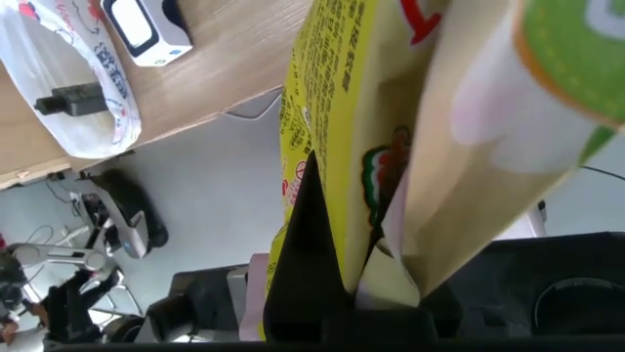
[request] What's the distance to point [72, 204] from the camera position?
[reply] About 237.5 centimeters.
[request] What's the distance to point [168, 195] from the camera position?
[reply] About 197.0 centimeters.
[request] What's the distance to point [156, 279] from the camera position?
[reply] About 243.8 centimeters.
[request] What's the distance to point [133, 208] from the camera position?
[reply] About 194.2 centimeters.
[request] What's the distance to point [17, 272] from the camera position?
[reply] About 141.8 centimeters.
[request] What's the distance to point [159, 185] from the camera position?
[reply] About 198.6 centimeters.
